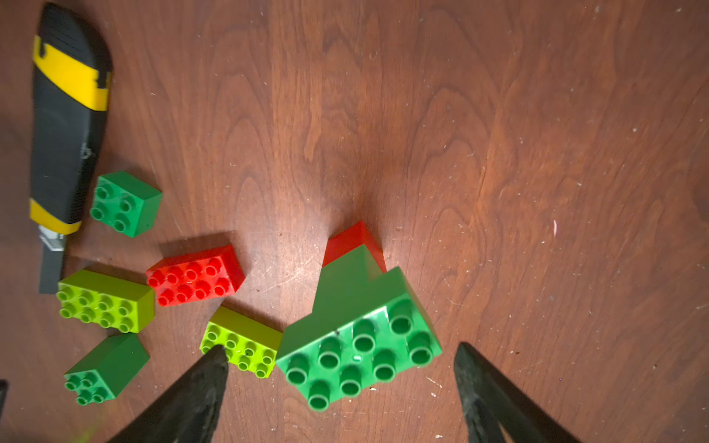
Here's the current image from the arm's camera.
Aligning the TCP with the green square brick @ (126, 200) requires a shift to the left.
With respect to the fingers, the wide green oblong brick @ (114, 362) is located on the left.
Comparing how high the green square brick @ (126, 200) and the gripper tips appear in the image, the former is higher.
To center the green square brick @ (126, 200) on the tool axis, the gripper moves 5.7 in left and 0.9 in up.
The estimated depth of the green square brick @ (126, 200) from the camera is 6.6 in.
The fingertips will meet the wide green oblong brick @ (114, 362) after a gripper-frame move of 7.7 in left, 4.3 in down and 2.9 in forward.
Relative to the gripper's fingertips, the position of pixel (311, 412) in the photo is lower.
